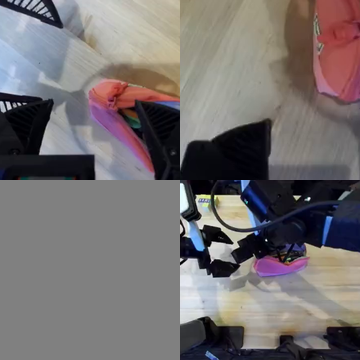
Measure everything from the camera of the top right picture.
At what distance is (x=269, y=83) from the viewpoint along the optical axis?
325mm

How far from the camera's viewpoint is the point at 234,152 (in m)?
0.121

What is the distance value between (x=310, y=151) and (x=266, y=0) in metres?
0.184

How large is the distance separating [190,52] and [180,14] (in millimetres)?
50

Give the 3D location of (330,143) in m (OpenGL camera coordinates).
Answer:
(0.062, -0.055, -0.303)

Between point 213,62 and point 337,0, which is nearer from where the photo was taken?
point 337,0

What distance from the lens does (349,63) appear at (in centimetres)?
26.6

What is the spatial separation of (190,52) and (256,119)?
0.106 meters

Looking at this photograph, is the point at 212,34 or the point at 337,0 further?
the point at 212,34

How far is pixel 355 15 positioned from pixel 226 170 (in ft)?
0.614

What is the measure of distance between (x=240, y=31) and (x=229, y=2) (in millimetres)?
41

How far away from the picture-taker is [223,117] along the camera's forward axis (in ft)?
1.025

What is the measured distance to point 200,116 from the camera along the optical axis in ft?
1.026

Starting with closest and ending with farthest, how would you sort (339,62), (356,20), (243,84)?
(356,20)
(339,62)
(243,84)

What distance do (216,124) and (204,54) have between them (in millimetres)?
82

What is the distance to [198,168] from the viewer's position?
110 millimetres

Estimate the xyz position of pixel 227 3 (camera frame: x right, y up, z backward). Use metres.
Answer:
(-0.050, 0.101, -0.358)

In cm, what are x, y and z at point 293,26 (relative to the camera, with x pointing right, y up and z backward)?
(2.7, 7.2, -34.9)

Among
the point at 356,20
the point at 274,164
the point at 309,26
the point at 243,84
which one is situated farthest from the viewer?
the point at 309,26

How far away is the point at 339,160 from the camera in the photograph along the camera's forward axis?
0.976ft

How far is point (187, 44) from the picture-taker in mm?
341

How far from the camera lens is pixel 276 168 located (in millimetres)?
294

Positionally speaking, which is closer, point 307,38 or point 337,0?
point 337,0
